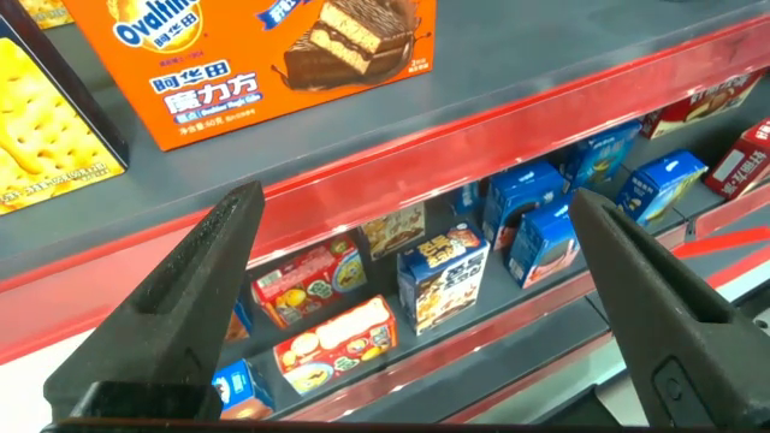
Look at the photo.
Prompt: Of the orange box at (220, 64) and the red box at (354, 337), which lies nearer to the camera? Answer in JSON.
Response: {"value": "orange box"}

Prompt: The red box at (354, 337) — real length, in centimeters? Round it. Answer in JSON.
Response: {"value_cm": 14}

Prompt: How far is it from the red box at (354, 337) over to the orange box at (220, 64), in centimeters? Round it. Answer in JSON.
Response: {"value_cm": 34}

